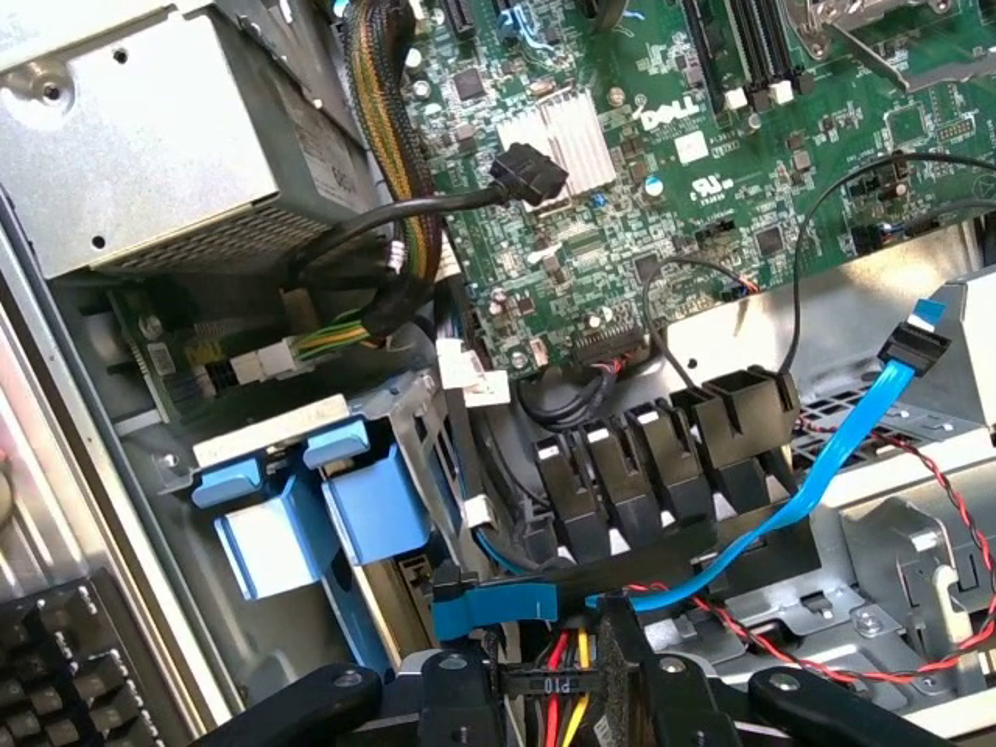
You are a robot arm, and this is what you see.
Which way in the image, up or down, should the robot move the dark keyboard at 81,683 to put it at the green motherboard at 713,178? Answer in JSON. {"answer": "up"}
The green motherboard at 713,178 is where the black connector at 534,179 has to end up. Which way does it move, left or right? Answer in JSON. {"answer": "right"}
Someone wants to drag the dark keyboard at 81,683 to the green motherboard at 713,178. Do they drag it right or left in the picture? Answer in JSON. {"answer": "right"}
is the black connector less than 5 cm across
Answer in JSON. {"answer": true}
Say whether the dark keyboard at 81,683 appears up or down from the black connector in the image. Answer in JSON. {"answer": "down"}
